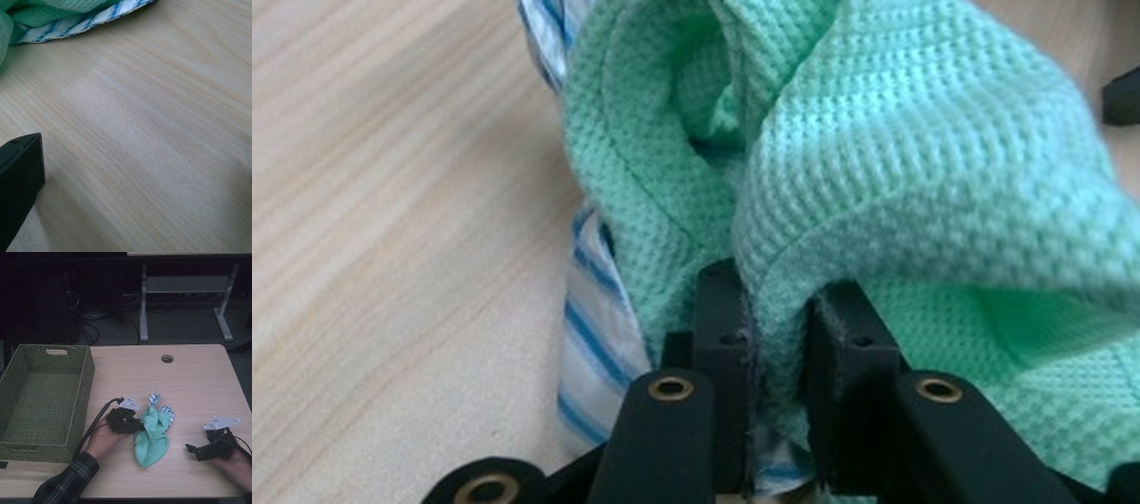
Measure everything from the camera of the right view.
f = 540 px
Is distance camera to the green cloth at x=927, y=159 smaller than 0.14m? yes
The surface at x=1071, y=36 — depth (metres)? From where the picture was taken, the surface at x=1071, y=36 is about 0.197m away.
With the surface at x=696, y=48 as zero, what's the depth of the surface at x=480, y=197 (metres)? With the surface at x=696, y=48 set to zero depth, the surface at x=480, y=197 sits at 0.043m.
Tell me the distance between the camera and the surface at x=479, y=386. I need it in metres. In camera coordinates, the surface at x=479, y=386 has a depth of 0.115m.
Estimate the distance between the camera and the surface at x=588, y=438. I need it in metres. In this image, the depth of the surface at x=588, y=438 is roughly 0.096m.
